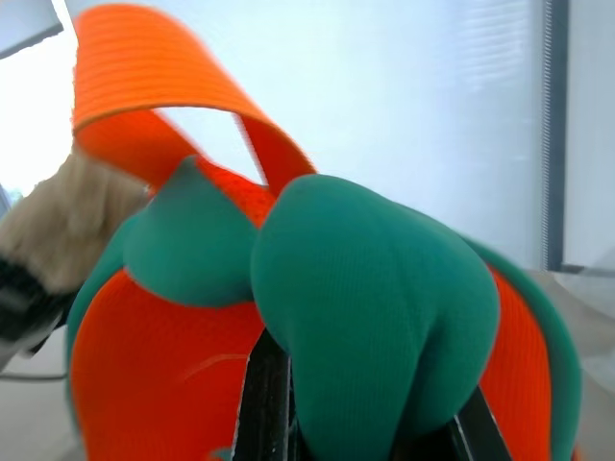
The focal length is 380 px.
Is the camera more than 0.12 m away from pixel column 305, row 438?

No.

From the camera's point of view, is pixel column 341, row 200 or pixel column 99, row 275 farther away?

Pixel column 99, row 275.

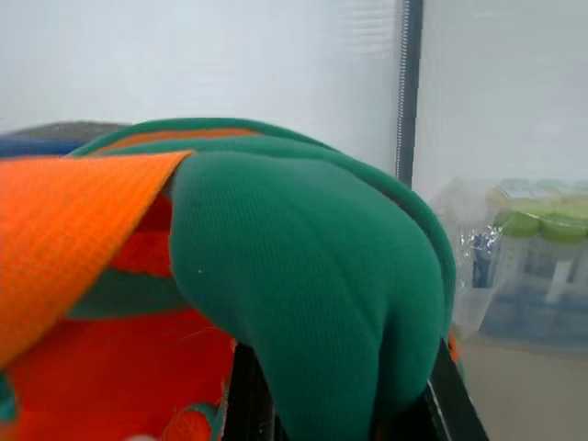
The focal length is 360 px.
Is the camera more than 0.03 m away from pixel column 30, row 218?

Yes.

From the camera's point of view, is pixel column 408, row 83 or pixel column 55, row 263 farther away?

Pixel column 408, row 83.

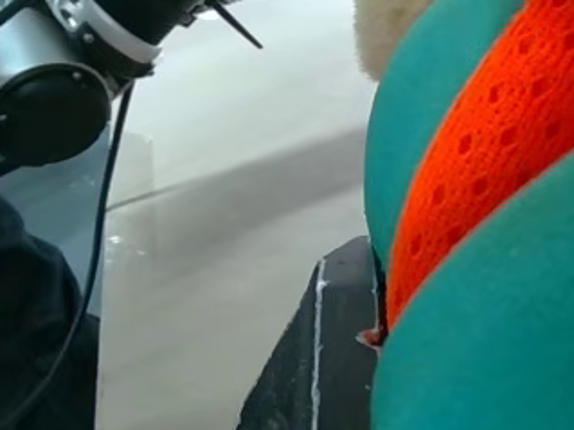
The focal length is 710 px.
Is the camera more than 0.04 m away from pixel column 283, row 389?

Yes.

From the camera's point of view, is pixel column 326, row 263 or pixel column 186, row 11 farther away?

Pixel column 186, row 11.

